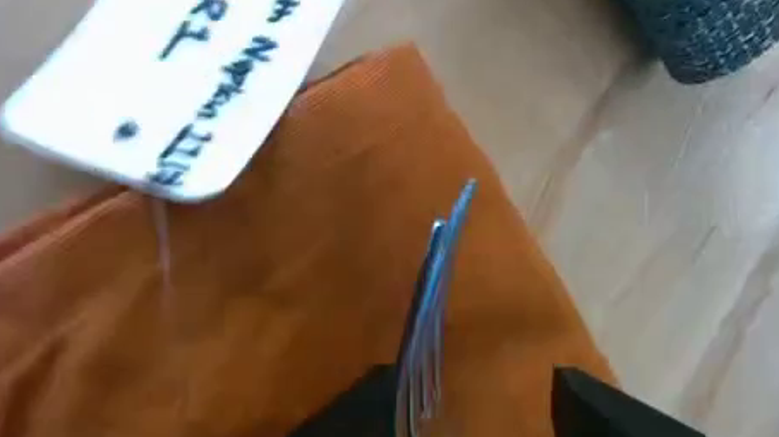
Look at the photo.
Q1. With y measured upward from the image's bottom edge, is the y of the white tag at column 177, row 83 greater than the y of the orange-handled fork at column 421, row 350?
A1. yes

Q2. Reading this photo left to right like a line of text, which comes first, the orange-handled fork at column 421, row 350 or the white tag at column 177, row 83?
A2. the white tag

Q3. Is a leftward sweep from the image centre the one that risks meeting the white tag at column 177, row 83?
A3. yes

